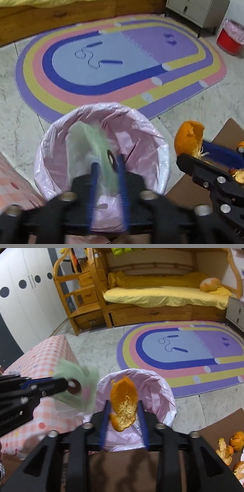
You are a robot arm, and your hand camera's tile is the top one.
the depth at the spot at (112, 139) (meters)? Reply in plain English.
Approximately 0.463 meters.

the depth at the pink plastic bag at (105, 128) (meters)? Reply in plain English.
Approximately 0.440 meters.

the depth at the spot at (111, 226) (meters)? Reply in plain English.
Approximately 0.257 meters.

